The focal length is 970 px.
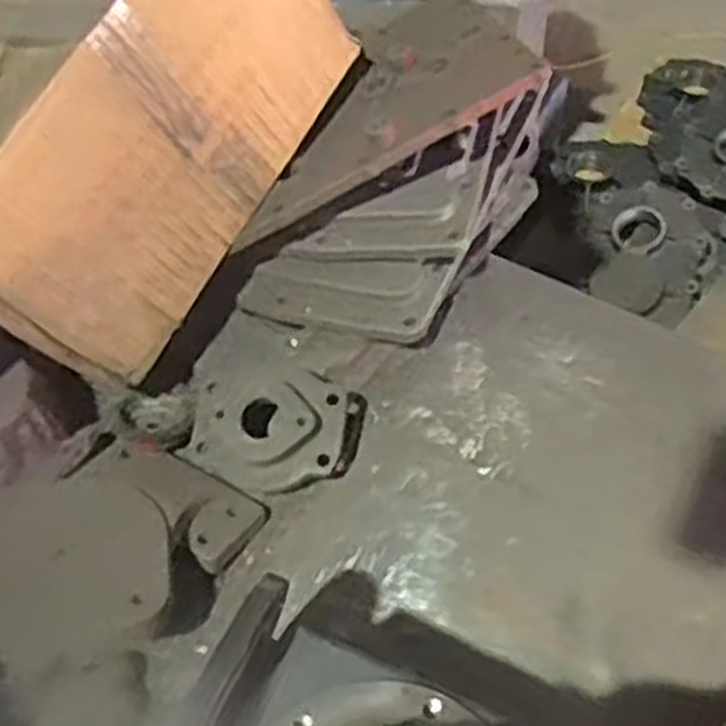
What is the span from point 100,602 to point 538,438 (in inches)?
13.91

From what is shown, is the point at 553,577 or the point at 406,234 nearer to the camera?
the point at 553,577

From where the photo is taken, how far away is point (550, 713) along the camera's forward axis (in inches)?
26.66

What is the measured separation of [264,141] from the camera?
812 mm

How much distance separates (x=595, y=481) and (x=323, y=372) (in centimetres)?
24.6

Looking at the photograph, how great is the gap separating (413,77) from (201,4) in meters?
0.20

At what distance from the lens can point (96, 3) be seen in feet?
2.32

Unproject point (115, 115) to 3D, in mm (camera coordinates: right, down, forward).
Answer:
(-177, -179, 718)

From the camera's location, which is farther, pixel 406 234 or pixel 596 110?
pixel 596 110

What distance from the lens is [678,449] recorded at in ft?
2.53

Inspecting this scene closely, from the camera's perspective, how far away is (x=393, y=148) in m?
0.81

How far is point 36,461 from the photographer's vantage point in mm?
739

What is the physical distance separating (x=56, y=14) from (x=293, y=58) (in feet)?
0.60

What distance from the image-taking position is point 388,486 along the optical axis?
0.78 meters

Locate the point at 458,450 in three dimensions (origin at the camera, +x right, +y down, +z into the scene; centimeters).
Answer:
(7.9, 7.2, 79.2)

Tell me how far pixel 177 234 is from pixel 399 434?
0.788ft

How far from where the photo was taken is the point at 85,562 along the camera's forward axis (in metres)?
0.72

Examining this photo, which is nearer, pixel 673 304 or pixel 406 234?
pixel 406 234

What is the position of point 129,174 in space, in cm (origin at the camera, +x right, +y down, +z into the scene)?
(-17.2, -14.0, 73.9)

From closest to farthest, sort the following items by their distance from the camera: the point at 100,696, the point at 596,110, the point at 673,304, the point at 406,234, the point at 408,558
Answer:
the point at 100,696
the point at 408,558
the point at 406,234
the point at 673,304
the point at 596,110

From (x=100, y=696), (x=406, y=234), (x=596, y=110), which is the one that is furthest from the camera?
(x=596, y=110)

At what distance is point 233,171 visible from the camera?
2.628 ft

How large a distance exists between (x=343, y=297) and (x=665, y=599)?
35.9 cm
